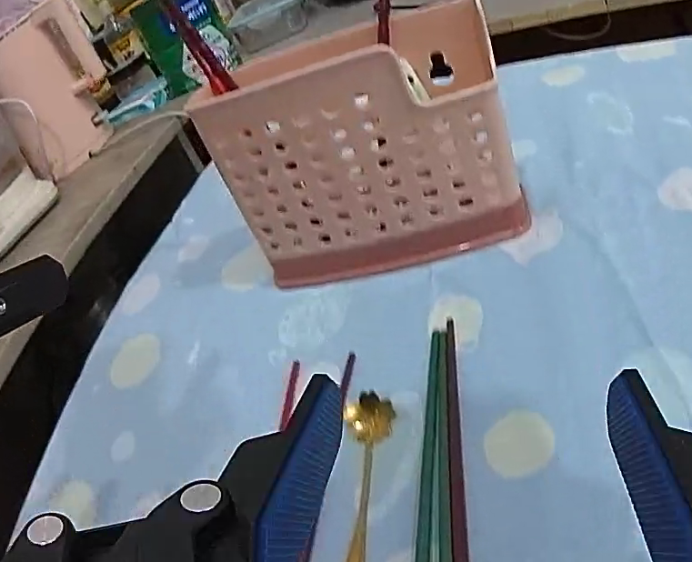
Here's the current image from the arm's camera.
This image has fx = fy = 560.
* **the spot at 623,157 range from camera:** 355 millimetres.
* **nearest pick (the spot at 513,430, the spot at 546,23):** The spot at 513,430.
* **range to the spot at 497,527:** 222 millimetres.
* **measured depth of the spot at 306,483:** 97 millimetres.
* **the spot at 687,388-the spot at 19,32 closer to camera:** The spot at 687,388.
